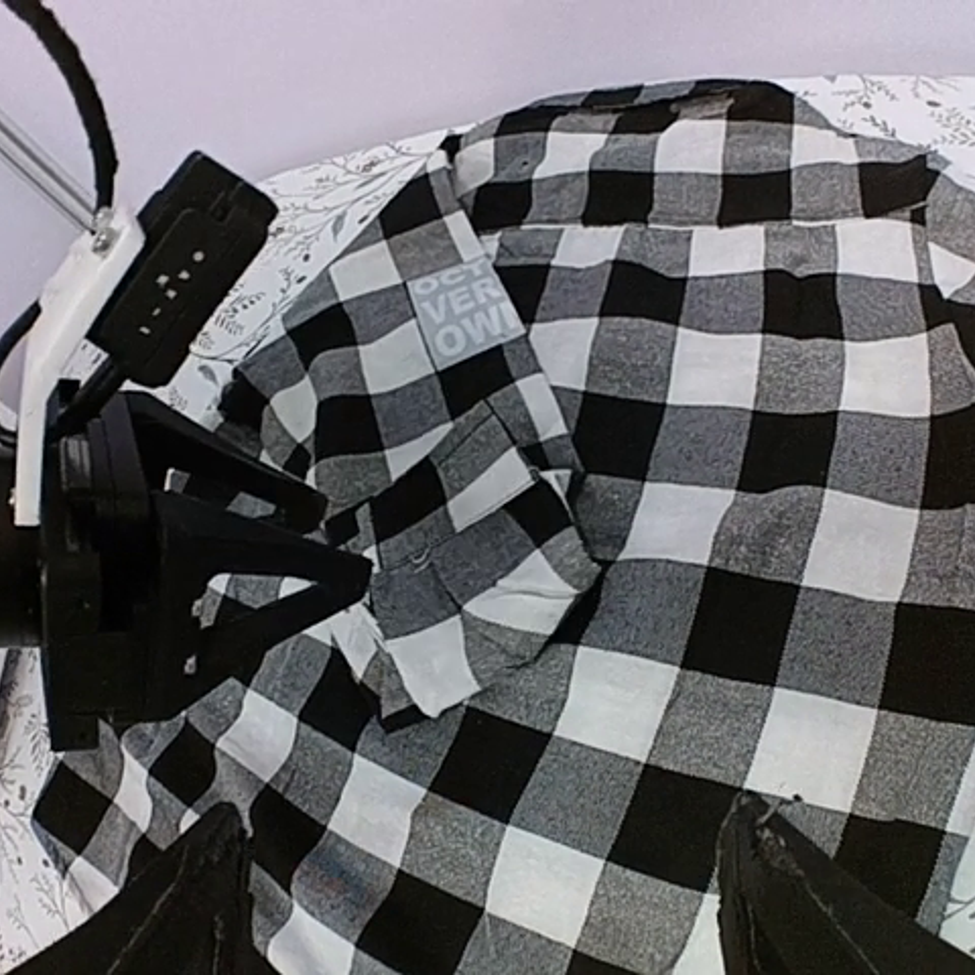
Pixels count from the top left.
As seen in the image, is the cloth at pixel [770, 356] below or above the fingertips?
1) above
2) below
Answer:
1)
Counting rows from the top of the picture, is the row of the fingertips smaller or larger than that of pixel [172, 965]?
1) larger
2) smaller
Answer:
2)
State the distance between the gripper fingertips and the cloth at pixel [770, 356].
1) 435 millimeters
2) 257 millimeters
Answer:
2)
